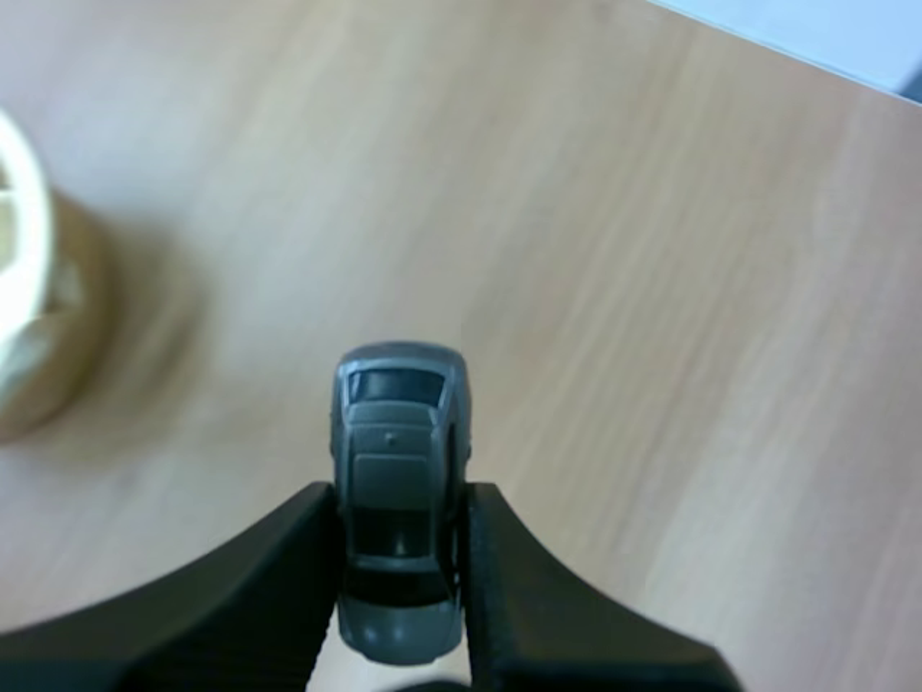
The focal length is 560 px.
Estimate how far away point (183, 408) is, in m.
0.266
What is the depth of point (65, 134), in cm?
29.3
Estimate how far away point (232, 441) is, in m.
0.262
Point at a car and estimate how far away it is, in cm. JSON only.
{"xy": [401, 392], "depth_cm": 10.4}
